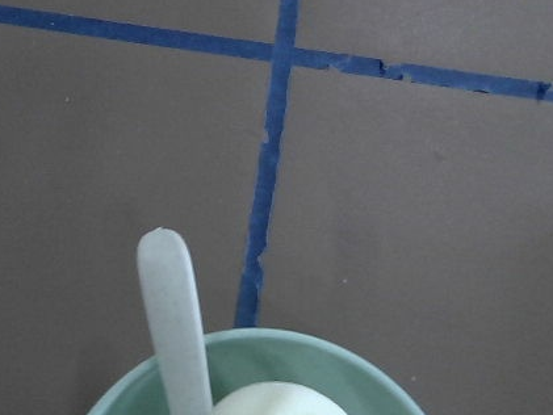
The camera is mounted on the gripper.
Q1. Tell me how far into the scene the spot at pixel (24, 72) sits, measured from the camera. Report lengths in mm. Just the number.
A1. 286

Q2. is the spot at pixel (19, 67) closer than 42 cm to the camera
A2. yep

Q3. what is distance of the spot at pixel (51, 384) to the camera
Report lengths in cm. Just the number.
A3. 24.7

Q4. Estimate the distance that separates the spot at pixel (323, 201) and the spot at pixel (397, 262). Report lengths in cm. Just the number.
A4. 4.3

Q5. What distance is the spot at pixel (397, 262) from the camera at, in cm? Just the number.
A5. 27.5

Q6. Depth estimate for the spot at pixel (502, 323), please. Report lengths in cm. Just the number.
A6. 27.2

